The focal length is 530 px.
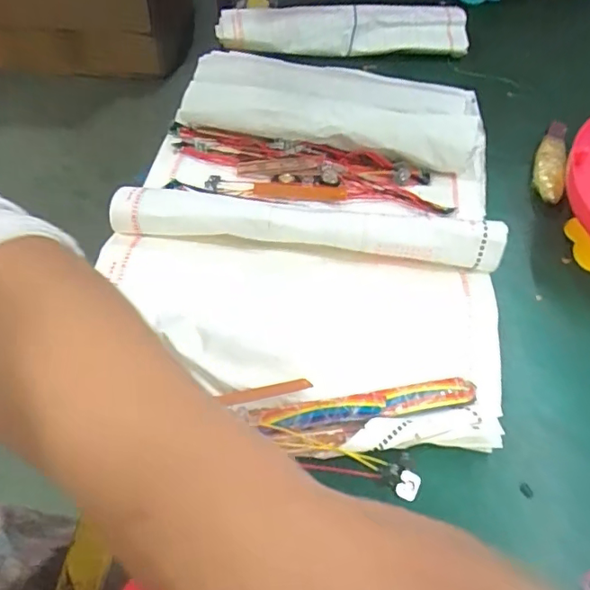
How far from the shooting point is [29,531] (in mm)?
379

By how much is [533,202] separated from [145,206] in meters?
0.330

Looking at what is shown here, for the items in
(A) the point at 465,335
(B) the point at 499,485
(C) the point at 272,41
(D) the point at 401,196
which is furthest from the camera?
(C) the point at 272,41

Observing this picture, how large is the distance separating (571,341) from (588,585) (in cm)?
19.3

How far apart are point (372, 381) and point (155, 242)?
0.202 meters

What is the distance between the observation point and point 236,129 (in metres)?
0.504

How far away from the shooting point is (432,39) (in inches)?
23.57

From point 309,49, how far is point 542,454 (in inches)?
19.56

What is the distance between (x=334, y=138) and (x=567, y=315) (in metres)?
0.243

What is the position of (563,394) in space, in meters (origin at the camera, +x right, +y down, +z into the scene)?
(0.180, 0.067, 0.354)

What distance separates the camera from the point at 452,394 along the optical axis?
332 millimetres

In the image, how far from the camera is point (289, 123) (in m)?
0.485

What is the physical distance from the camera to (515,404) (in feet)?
1.123

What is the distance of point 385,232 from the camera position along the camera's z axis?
377 millimetres

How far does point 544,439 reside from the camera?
0.334 meters

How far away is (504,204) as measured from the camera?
462mm

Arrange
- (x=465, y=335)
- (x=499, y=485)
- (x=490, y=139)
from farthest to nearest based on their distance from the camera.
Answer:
1. (x=490, y=139)
2. (x=465, y=335)
3. (x=499, y=485)

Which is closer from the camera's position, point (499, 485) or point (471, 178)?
point (499, 485)

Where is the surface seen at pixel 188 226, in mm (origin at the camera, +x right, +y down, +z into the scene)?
(-81, -52, 402)

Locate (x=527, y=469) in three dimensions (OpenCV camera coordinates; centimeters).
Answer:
(14.1, 10.6, 32.1)

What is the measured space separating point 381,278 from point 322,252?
0.049 meters

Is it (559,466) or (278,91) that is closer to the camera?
(559,466)

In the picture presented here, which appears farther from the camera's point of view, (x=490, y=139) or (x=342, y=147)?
(x=490, y=139)
